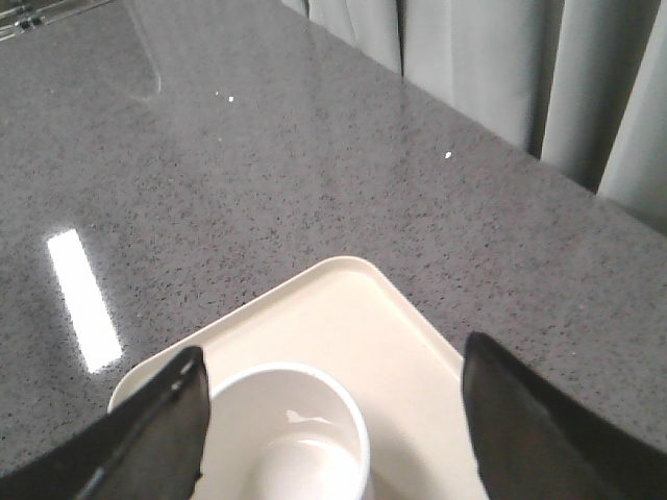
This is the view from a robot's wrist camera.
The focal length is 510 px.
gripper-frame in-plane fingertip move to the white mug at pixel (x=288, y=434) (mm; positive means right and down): -31, 158
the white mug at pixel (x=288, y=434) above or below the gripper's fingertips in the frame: below
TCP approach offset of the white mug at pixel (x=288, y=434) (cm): 16.1
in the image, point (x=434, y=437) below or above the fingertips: below
